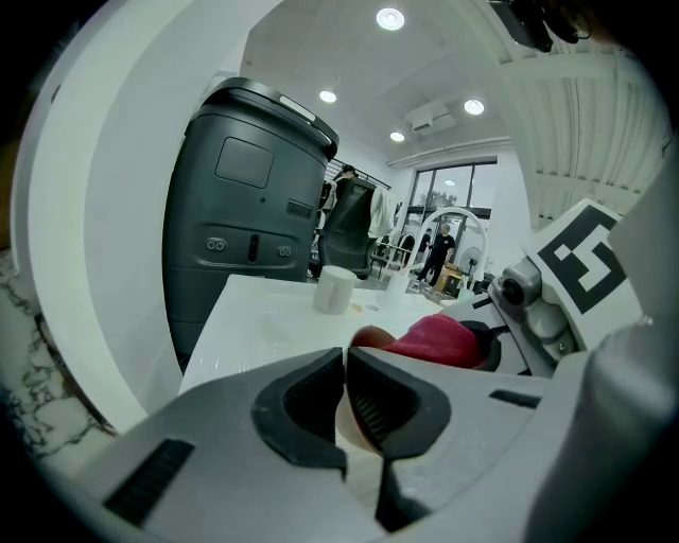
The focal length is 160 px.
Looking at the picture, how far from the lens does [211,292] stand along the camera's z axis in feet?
1.368

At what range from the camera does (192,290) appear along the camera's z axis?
37.7 cm

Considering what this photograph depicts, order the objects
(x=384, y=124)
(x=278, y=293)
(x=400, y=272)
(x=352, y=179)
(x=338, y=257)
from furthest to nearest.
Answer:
(x=384, y=124) → (x=338, y=257) → (x=352, y=179) → (x=400, y=272) → (x=278, y=293)

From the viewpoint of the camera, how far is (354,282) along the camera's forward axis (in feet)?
1.200

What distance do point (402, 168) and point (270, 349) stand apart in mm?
7698

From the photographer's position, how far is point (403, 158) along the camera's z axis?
212.90 inches

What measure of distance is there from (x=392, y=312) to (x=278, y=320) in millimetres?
338

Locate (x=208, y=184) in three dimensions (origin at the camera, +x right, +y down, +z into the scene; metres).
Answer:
(-0.362, -0.237, 0.333)

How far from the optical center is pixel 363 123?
4.532 metres

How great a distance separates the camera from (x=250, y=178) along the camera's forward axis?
1.328ft

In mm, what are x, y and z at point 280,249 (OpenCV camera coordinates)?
(-218, -75, 558)

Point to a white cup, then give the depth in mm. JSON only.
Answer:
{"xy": [335, 288], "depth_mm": 335}

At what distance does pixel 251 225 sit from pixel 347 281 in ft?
1.162

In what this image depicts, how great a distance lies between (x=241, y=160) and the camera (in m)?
0.366

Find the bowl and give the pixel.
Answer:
[355,426]

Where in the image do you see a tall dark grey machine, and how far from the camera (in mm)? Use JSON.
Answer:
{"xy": [249, 223], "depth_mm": 449}

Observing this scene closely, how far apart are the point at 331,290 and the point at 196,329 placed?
1.576 ft

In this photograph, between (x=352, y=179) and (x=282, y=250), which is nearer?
(x=282, y=250)

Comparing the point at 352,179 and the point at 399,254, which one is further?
the point at 399,254

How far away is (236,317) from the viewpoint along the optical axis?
0.225 metres
